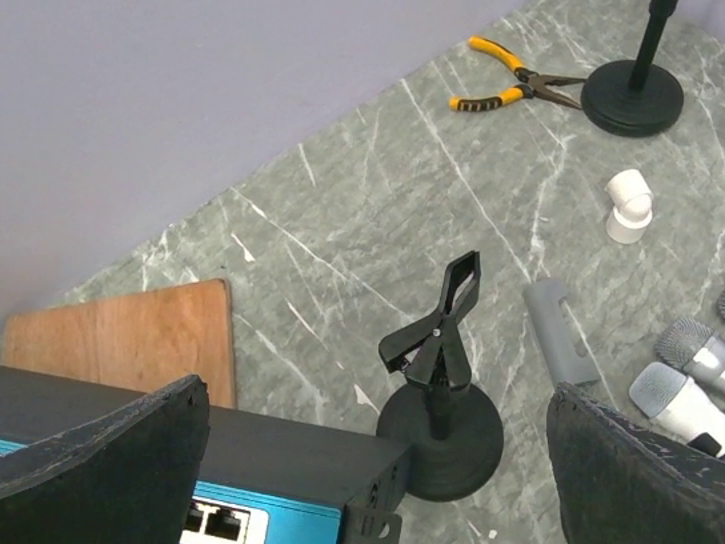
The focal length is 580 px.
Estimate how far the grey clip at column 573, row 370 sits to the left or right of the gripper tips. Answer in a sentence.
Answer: Taken left-right from the claw, the grey clip at column 573, row 370 is located 6.1in right.
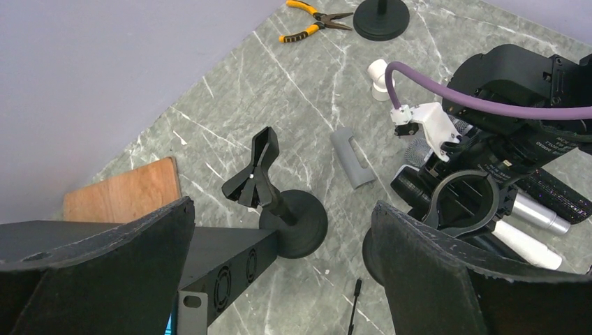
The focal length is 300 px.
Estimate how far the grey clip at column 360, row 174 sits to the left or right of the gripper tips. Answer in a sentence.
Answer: Taken left-right from the claw, the grey clip at column 360, row 174 is located 4.2in right.
